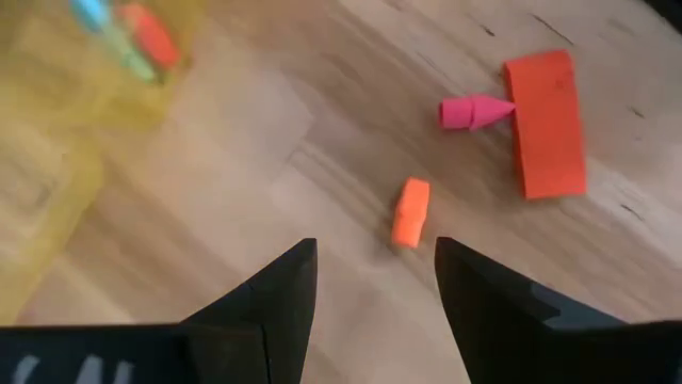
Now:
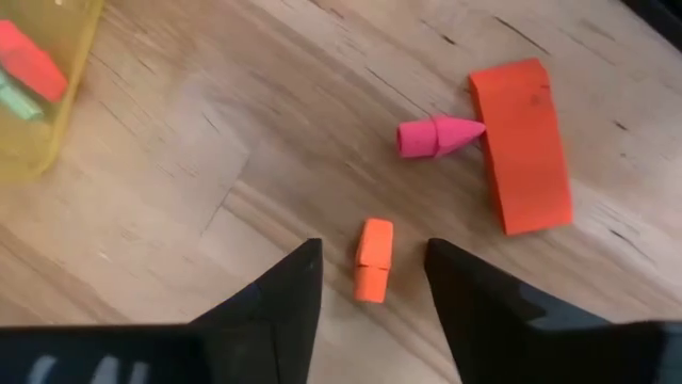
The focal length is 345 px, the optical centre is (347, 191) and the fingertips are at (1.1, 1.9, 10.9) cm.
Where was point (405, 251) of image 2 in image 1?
[438, 208]
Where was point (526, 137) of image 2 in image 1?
[550, 116]
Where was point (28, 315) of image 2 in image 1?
[133, 241]
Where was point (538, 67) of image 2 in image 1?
[565, 57]
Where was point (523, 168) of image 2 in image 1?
[545, 142]
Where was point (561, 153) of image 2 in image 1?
[579, 131]
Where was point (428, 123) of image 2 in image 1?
[466, 100]
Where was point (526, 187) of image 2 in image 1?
[547, 159]
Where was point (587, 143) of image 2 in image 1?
[605, 126]
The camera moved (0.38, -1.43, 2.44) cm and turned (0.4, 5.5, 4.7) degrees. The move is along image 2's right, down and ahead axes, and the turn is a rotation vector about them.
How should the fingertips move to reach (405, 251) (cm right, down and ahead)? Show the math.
Same point in image 1: (438, 208)
Lens distortion: small
Without the rotation = (438, 208) rotated by (-0.4, -5.5, -4.7) degrees = (405, 204)
Disparity in y = 204 − 251 = -47 px
Pixels from centre = 204 − 191 = 13 px
Depth = (focal length × move down − pixels from centre × move ahead) ÷ disparity = (345 × (-1.43) − 13 × 2.44) ÷ (-47) = (-493.35 − 31.72) ÷ (-47) = -525.07 ÷ (-47) = 11.2 cm
Right of the camera = (x − centre x) × depth ÷ focal length = (405 − 347) × 11.2 ÷ 345 = 1.9 cm
Down from the camera = (y − centre y) × depth ÷ focal length = (251 − 191) × 11.2 ÷ 345 = 1.9 cm
Offset = (right, down, depth) − fingertips = (1.9, 1.9, 11.2) − (1.1, 1.9, 10.9) = (0.8, 0.0, 0.3) cm
Would closing now pinch that exact spot? yes
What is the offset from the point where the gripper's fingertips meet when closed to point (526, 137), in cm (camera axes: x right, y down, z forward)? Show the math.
Same point in image 1: (550, 116)
Lens distortion: small
Without the rotation = (550, 116) rotated by (-0.4, -5.5, -4.7) degrees = (501, 108)
Disparity in y = 108 − 137 = -29 px
Pixels from centre = 108 − 191 = -83 px
Depth = (focal length × move down − pixels from centre × move ahead) ÷ disparity = (345 × (-1.43) − (-83) × 2.44) ÷ (-29) = (-493.35 − (-202.52)) ÷ (-29) = -290.83 ÷ (-29) = 10.0 cm
Right of the camera = (x − centre x) × depth ÷ focal length = (526 − 347) × 10.0 ÷ 345 = 5.2 cm
Down from the camera = (y − centre y) × depth ÷ focal length = (137 − 191) × 10.0 ÷ 345 = -1.6 cm
Offset = (right, down, depth) − fingertips = (5.2, -1.6, 10.0) − (1.1, 1.9, 10.9) = (4.1, -3.5, -0.9) cm
Would closing now pinch that exact spot? no
